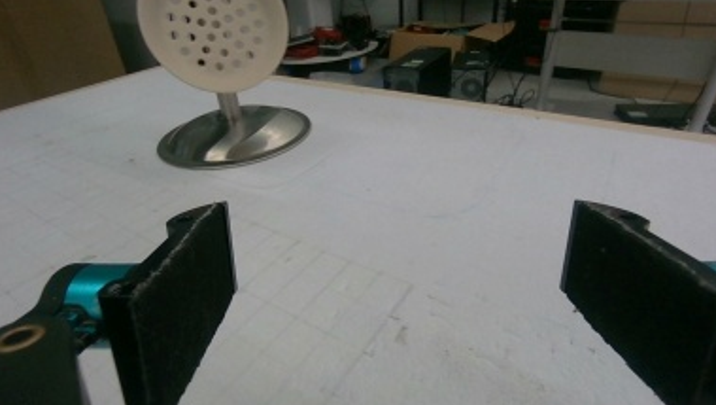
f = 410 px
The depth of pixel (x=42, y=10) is 156 centimeters.
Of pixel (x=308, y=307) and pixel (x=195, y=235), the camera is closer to pixel (x=195, y=235).
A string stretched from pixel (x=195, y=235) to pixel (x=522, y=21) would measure 288 centimeters.
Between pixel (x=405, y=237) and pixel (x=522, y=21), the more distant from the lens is pixel (x=522, y=21).
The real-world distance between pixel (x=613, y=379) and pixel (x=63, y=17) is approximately 209 centimeters.
